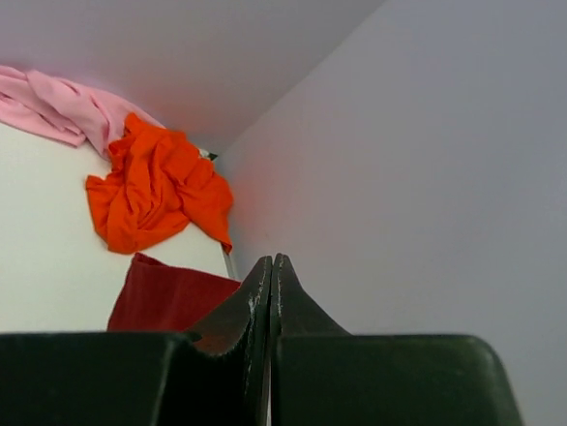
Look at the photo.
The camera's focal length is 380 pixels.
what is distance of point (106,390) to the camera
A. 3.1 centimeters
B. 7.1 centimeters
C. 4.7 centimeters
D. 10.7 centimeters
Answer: A
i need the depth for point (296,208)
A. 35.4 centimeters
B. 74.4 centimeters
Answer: B
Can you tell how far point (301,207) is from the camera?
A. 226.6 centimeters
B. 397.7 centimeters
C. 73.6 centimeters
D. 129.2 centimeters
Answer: C
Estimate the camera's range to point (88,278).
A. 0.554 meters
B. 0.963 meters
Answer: A
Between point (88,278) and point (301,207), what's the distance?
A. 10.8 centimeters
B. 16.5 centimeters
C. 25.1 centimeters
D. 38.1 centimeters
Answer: D
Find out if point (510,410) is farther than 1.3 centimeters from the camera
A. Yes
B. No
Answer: A
